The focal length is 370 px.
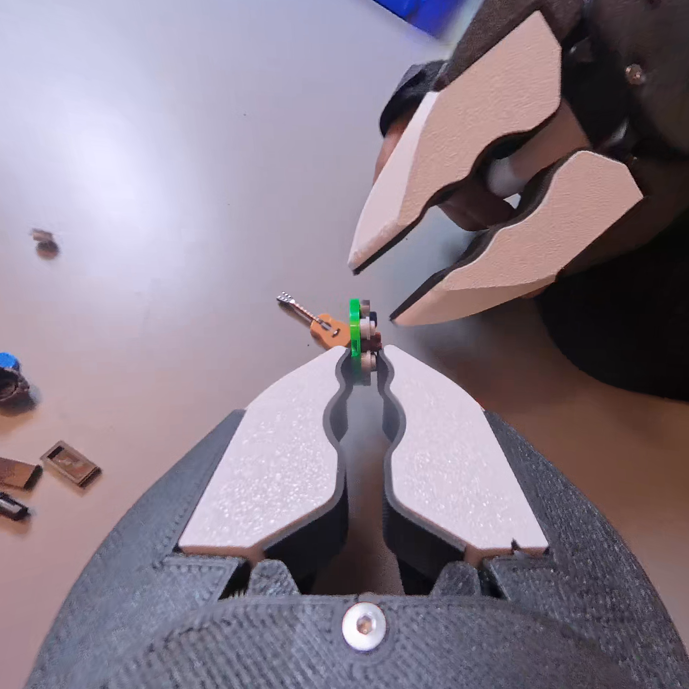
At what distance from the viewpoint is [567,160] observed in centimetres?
12.0

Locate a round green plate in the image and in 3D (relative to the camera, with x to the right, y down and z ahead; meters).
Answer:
(355, 331), at (0.004, -0.003, 0.122)

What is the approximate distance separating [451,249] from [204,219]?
5.45 inches

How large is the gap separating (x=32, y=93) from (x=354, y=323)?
20.8cm

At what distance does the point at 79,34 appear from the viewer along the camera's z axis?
22.9 centimetres

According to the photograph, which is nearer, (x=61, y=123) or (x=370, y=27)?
(x=61, y=123)

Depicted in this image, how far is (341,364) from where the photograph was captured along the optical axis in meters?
0.117

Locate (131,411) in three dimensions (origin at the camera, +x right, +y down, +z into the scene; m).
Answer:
(-0.079, 0.026, 0.141)

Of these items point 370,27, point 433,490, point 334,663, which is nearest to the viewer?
point 334,663

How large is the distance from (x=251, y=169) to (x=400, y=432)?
0.602 feet

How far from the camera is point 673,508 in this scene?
0.175m

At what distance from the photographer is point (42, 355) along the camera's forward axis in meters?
0.143

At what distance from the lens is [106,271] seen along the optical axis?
0.165 m

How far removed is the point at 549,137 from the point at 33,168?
22.1 cm

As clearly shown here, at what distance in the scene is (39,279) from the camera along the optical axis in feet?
0.514

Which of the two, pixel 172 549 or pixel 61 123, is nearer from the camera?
pixel 172 549

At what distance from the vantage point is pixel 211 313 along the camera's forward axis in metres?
0.168

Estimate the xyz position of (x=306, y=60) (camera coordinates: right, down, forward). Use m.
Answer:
(-0.025, -0.196, 0.277)

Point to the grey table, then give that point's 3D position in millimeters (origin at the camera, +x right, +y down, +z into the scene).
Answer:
[119, 128], at (-113, -108, 204)
